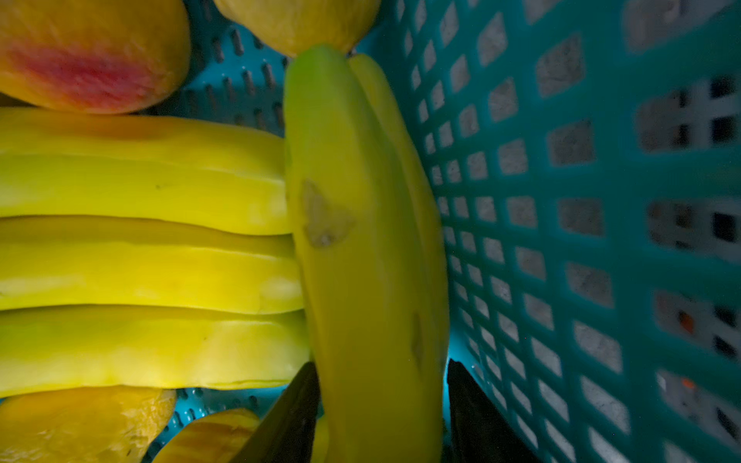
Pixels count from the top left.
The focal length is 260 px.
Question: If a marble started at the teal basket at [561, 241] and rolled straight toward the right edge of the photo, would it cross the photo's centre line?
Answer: No.

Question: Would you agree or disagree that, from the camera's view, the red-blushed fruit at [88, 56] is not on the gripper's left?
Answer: Disagree.

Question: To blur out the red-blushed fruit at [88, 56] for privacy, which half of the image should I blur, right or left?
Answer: Left.

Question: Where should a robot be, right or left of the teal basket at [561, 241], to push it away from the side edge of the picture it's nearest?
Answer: Right.

